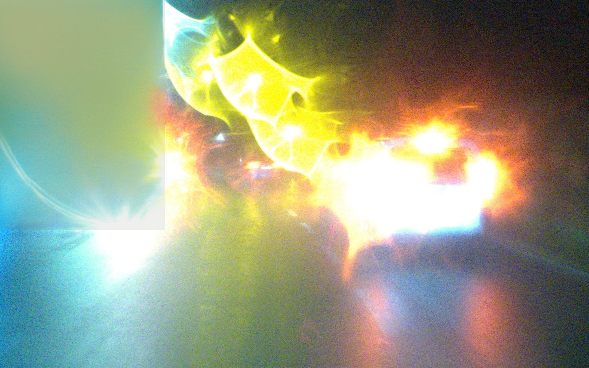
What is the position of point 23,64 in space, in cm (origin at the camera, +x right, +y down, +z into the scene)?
(-555, -237, 2168)

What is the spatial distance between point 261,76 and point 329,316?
178 ft

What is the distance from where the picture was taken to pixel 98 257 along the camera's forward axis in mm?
53776

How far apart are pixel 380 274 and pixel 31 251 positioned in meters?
10.0

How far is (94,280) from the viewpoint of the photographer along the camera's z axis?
1302cm

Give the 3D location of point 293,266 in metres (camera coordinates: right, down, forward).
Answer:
(0.01, 1.22, 14.97)

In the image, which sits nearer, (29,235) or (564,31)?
(29,235)

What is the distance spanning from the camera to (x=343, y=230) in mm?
14427

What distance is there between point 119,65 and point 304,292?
142 ft

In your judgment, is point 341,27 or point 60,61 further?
point 341,27

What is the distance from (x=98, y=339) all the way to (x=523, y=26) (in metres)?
28.4

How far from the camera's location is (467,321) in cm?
1436

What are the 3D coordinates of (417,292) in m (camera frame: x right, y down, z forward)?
(1.71, 1.53, 14.42)

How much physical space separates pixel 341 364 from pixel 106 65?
4734cm

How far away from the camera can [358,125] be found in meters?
14.4

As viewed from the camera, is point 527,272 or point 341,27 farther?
point 341,27

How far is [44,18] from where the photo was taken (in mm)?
21792

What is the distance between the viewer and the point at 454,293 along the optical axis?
47.4ft

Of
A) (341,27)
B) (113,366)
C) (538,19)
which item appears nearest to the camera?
(113,366)

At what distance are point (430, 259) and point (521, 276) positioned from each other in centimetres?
126

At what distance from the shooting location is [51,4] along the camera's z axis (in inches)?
854

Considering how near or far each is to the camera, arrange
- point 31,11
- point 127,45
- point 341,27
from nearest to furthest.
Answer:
point 31,11 < point 127,45 < point 341,27

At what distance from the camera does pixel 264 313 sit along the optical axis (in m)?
10.6
